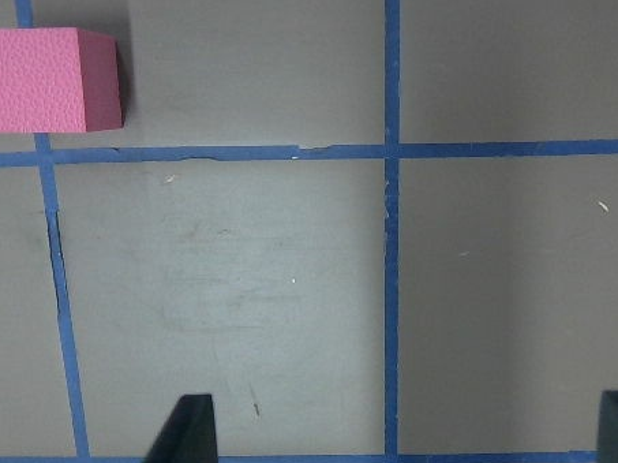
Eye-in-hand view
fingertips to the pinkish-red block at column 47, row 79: 12.4 in
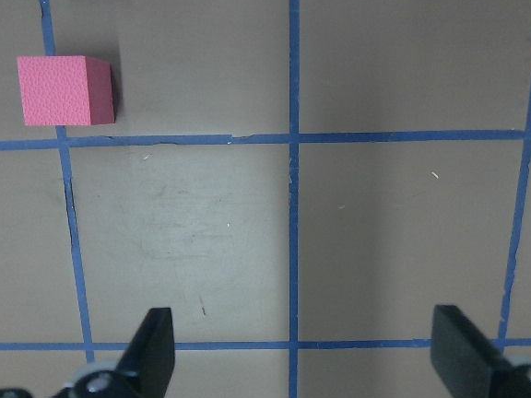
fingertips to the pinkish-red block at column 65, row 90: 12.6 in
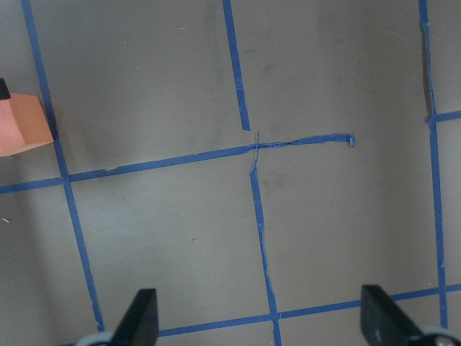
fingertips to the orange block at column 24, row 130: 13.7 in
